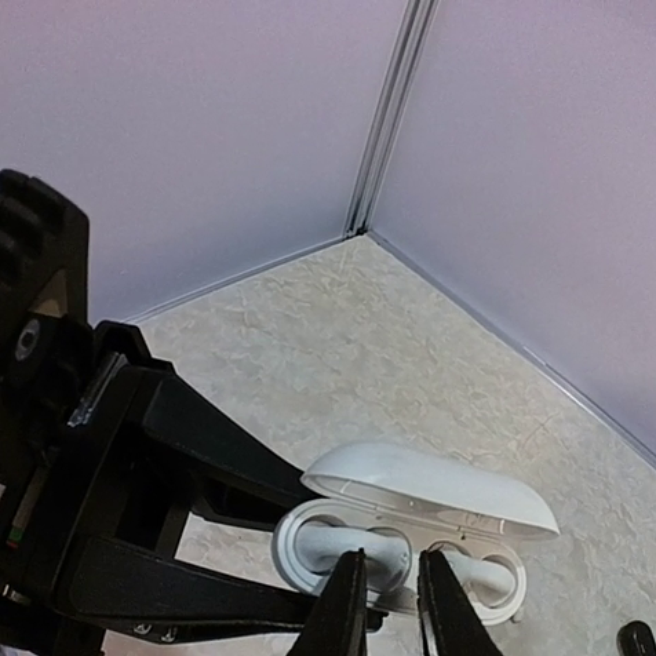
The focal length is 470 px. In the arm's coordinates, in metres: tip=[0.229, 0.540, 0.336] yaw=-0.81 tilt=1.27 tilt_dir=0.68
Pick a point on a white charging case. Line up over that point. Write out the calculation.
White charging case: pixel (433, 502)
Going straight down, the gripper lands at: (386, 576)
Gap right in the picture ≈ 0.009 m
Gap up in the picture ≈ 0.017 m
Picture right, in the arm's axes = (cos(yaw), sin(yaw)) = (cos(-0.81), sin(-0.81)) = (0.689, -0.724)
Picture up, in the arm's axes = (-sin(yaw), cos(yaw)) = (0.724, 0.689)
Move = gap right * picture right + gap up * picture up = 0.009 * (0.689, -0.724) + 0.017 * (0.724, 0.689) = (0.019, 0.005) m
Goal = tip + move = (0.229, 0.540) + (0.019, 0.005) = (0.248, 0.545) m
Distance to move = sqrt(0.019^2 + 0.005^2) = 0.01965 m
Lined up to begin with (within 0.02 m)? 0.01965 < 0.02, so yes
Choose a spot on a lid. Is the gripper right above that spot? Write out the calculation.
Lid: pixel (397, 478)
Going straight down, the gripper lands at: (386, 576)
Gap right in the picture ≈ 0.002 m
Gap up in the picture ≈ 0.022 m
Picture right, in the arm's axes = (cos(yaw), sin(yaw)) = (cos(-0.81), sin(-0.81)) = (0.689, -0.724)
Picture up, in the arm's axes = (-sin(yaw), cos(yaw)) = (0.724, 0.689)
Move = gap right * picture right + gap up * picture up = 0.002 * (0.689, -0.724) + 0.022 * (0.724, 0.689) = (0.017, 0.014) m
Goal = tip + move = (0.229, 0.540) + (0.017, 0.014) = (0.246, 0.554) m
Distance to move = sqrt(0.017^2 + 0.014^2) = 0.022 m
Lined up (within 0.02 m)? 0.022 >= 0.02, so no
